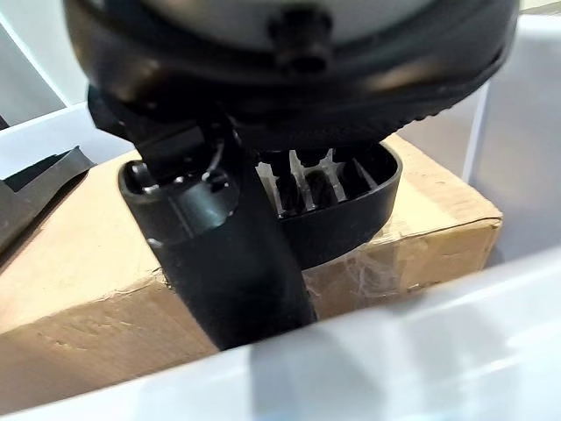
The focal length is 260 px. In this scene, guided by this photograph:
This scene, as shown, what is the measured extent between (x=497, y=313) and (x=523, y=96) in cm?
11.4

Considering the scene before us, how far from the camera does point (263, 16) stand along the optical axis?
4.5 centimetres

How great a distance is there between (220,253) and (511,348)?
0.242ft

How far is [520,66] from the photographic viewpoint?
0.119 metres

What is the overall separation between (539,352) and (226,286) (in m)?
0.078

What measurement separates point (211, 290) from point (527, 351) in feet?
0.257

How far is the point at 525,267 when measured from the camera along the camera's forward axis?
0.228 ft

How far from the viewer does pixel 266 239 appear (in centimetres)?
6.6

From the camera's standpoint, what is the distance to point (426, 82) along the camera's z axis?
5.4 centimetres

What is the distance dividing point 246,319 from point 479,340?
6.0 centimetres

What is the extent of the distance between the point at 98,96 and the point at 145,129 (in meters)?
0.014

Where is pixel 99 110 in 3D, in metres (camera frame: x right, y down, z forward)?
(-0.044, -0.027, 0.064)

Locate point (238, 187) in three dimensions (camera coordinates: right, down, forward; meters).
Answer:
(-0.009, -0.007, 0.060)

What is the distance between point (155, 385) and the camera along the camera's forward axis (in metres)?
0.062

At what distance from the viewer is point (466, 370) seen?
62 millimetres

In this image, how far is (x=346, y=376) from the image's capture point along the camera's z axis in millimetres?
67

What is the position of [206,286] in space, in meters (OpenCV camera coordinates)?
(-0.018, 0.017, 0.065)

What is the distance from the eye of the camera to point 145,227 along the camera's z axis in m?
0.061
